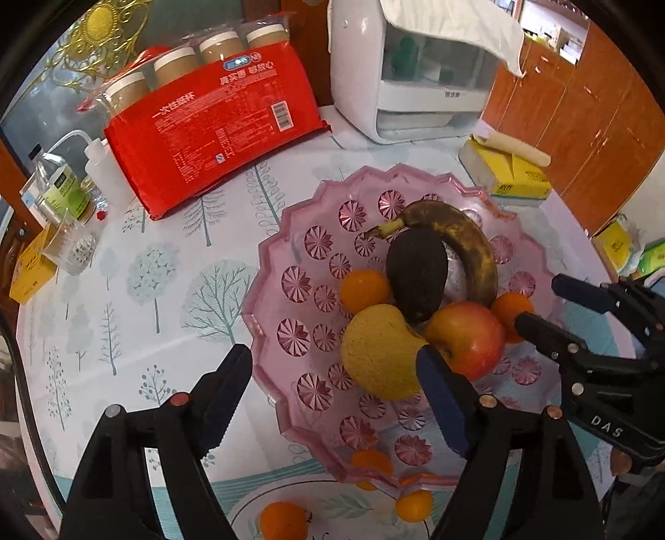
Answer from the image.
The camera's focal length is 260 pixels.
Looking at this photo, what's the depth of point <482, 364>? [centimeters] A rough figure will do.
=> about 16 cm
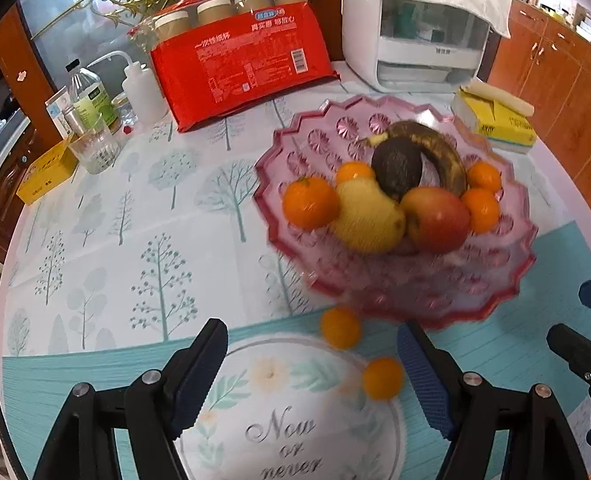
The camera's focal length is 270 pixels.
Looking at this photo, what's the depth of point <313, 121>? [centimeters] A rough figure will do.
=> about 28 cm
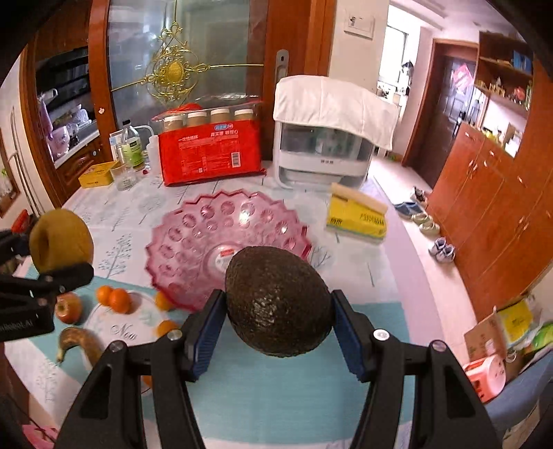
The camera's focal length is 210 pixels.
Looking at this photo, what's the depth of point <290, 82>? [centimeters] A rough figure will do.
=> about 37 cm
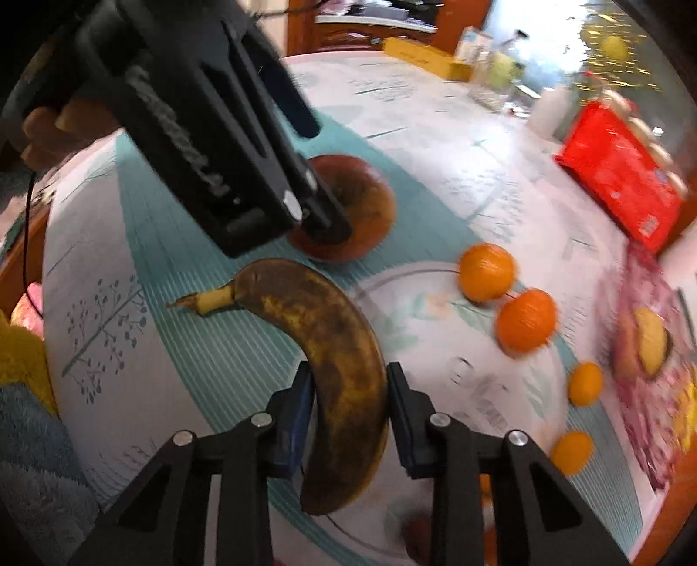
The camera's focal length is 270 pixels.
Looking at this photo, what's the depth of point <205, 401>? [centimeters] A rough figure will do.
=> about 12 cm
